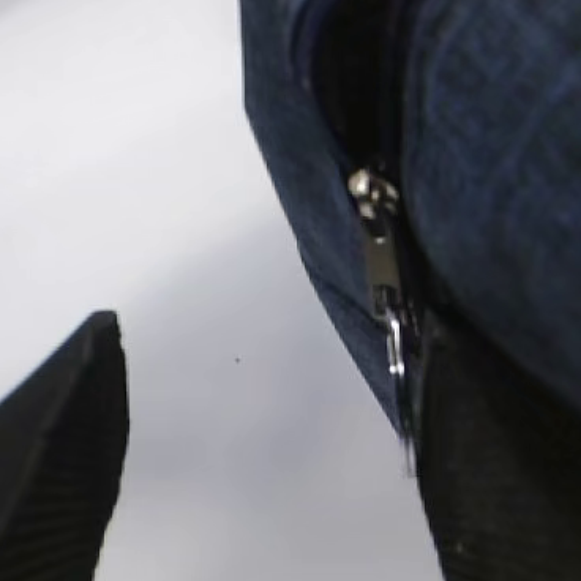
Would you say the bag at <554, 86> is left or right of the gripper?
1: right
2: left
1

